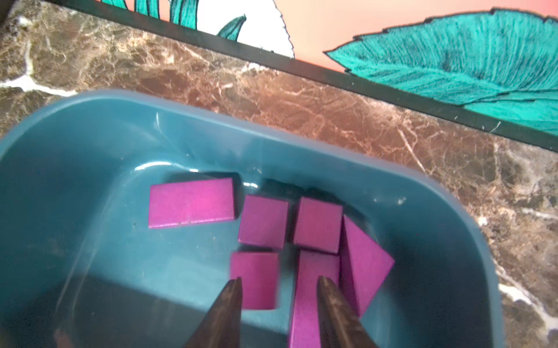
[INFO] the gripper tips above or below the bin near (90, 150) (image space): below
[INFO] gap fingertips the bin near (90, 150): 0.140 metres
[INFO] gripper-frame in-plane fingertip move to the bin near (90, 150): left by 0.120 metres, up by 0.048 metres
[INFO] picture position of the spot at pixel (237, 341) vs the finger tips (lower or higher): lower
